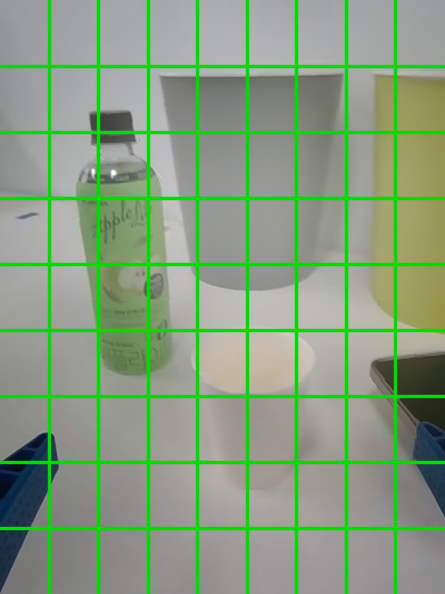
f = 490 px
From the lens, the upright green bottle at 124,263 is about 36.6 cm away.
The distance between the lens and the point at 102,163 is 34.9 cm.
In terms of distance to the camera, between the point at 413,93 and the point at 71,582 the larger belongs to the point at 413,93.
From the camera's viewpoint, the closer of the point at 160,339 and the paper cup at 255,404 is the paper cup at 255,404.
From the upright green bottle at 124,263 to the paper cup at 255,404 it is 16.3 cm.
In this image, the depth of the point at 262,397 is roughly 25.5 cm.
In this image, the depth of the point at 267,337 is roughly 31.2 cm.
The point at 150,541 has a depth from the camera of 26.8 cm.
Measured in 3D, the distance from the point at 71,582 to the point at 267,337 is 17.3 cm.
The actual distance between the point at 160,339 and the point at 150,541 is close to 17.2 cm.
